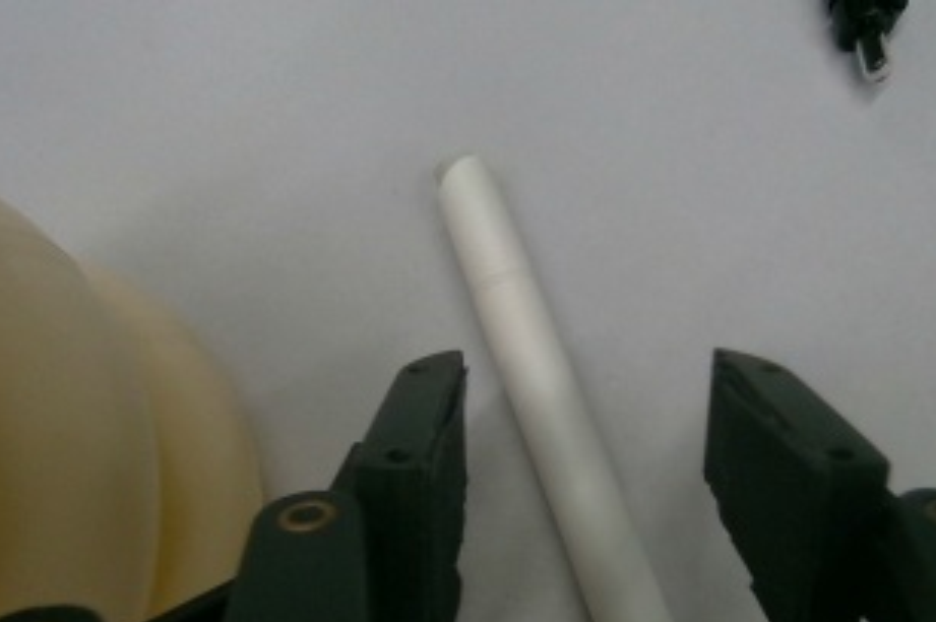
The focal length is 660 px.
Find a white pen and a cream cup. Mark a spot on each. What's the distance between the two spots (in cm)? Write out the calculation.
White pen: pixel (544, 410), depth ≈ 11.6 cm
Cream cup: pixel (22, 425), depth ≈ 6.2 cm
Difference across the image ≈ 5.1 cm
Depth difference = 11.6 - 6.2 = 5.4 cm
Total distance = √(difference across the image² + depth difference²) = √(5.1² + 5.4²) = 7.4 cm
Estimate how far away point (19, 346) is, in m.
0.064
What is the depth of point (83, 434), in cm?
6.9
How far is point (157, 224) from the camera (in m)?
0.139
